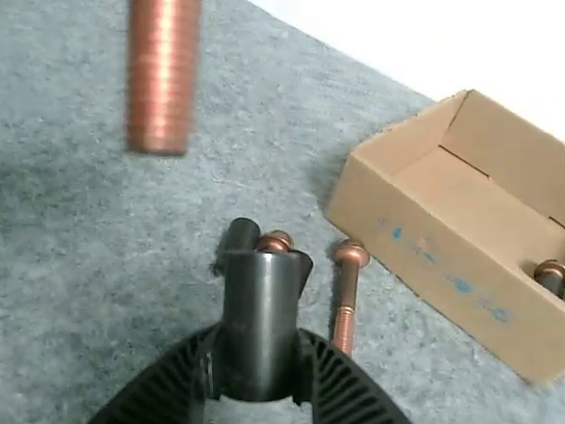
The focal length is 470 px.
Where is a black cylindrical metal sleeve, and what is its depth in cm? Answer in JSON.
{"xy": [258, 342], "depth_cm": 11.6}
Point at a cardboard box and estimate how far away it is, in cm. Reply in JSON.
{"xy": [461, 196], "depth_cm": 33.4}
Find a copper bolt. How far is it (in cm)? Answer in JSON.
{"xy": [350, 255], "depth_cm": 25.2}
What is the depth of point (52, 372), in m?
0.188
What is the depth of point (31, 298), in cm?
20.6
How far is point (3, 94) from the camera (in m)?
0.292
